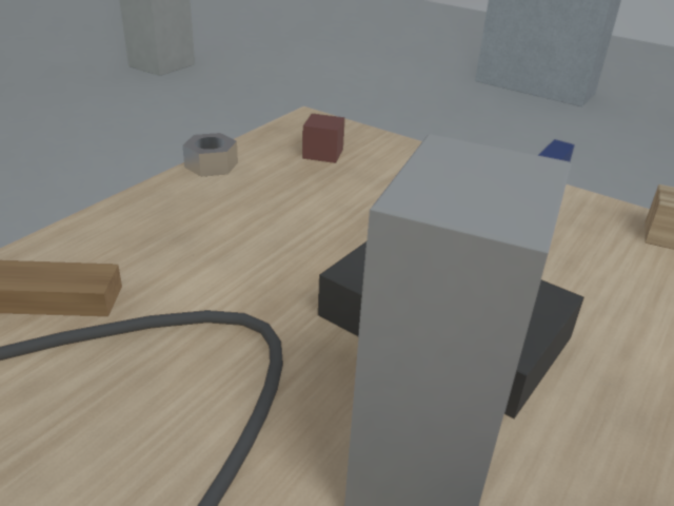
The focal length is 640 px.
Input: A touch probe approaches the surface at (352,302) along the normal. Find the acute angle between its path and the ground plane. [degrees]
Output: Approx. 0 degrees.
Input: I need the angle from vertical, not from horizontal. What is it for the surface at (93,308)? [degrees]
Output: Approx. 0 degrees.
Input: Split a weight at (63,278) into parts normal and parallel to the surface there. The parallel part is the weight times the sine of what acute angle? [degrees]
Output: Approx. 0 degrees.
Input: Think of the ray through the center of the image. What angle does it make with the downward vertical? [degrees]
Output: Approx. 56 degrees.
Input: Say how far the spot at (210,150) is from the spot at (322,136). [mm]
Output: Approx. 79 mm.
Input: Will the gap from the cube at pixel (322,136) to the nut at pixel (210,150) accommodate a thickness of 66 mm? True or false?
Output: False.
